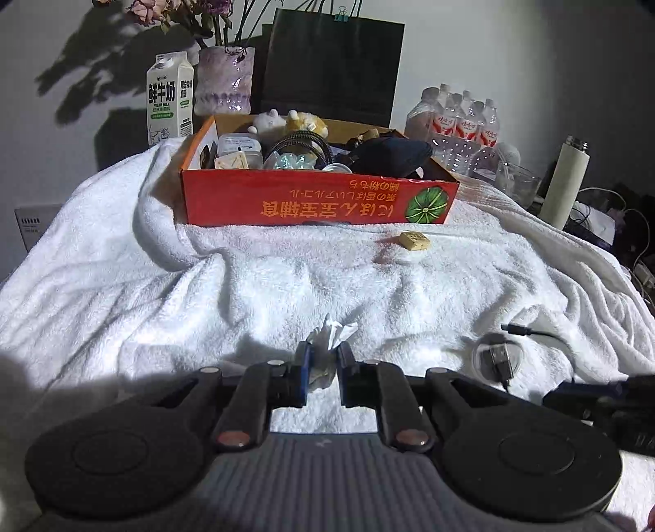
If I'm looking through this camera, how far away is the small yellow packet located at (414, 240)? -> 0.320m.
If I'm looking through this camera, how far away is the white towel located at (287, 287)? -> 0.232m.
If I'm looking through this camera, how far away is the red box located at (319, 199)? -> 0.318m.
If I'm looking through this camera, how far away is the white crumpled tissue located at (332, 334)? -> 0.138m.
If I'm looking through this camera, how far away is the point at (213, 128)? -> 0.409m.
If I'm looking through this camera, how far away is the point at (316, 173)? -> 0.294m.
